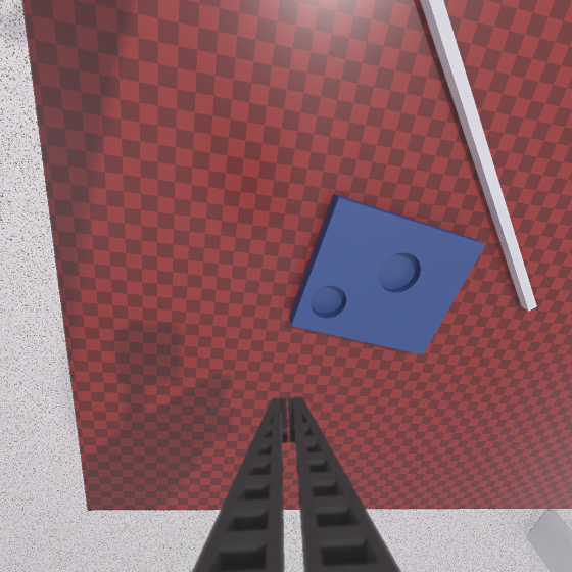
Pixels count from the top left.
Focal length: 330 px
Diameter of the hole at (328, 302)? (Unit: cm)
roughly 3 cm
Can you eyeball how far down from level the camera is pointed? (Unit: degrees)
roughly 64°
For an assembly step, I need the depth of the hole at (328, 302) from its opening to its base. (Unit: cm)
roughly 1 cm
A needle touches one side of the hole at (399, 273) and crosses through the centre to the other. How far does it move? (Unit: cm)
roughly 4 cm
